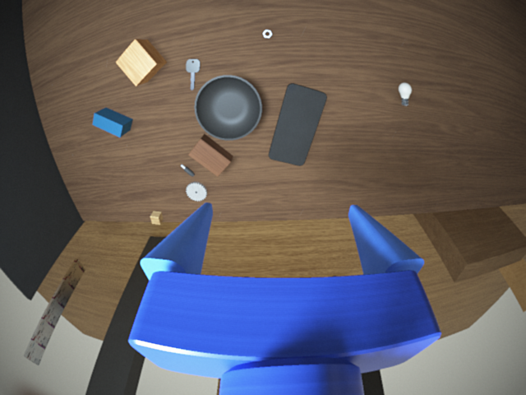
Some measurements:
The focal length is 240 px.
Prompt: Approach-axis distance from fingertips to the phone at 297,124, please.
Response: roughly 28.6 centimetres

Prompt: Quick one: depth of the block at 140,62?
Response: roughly 30.1 centimetres

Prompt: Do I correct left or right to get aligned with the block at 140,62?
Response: left

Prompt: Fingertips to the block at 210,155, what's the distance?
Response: roughly 30.1 centimetres

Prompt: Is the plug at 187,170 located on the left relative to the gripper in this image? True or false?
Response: true

